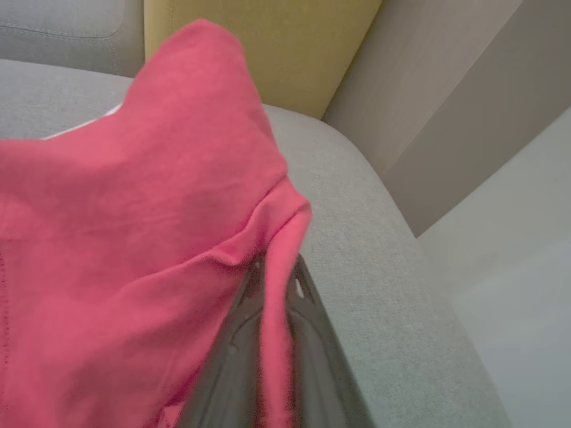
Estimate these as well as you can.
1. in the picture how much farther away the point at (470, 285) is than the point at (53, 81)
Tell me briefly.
30.7 cm more distance.
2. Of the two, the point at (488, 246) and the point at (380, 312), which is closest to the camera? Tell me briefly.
The point at (380, 312) is nearer.
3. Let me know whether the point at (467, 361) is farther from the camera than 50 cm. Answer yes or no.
No
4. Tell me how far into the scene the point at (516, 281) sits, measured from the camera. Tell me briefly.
It's 50.4 cm away.
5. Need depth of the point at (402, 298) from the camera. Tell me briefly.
The camera is 26.0 cm from the point at (402, 298).
